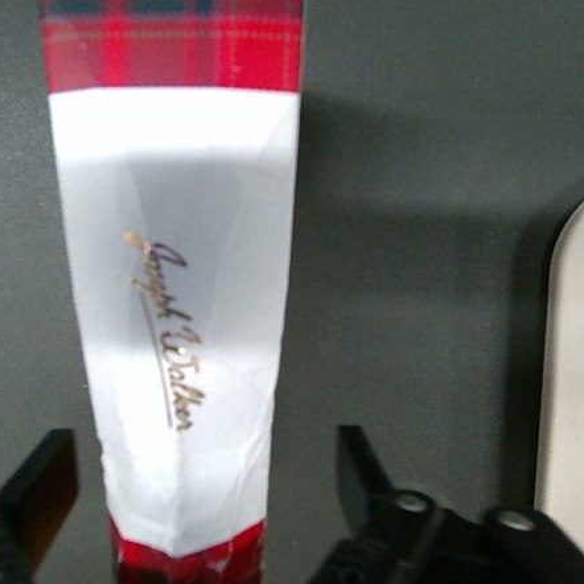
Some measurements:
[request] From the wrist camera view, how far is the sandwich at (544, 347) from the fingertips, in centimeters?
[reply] I can't see the sandwich here.
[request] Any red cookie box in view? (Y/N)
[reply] Y.
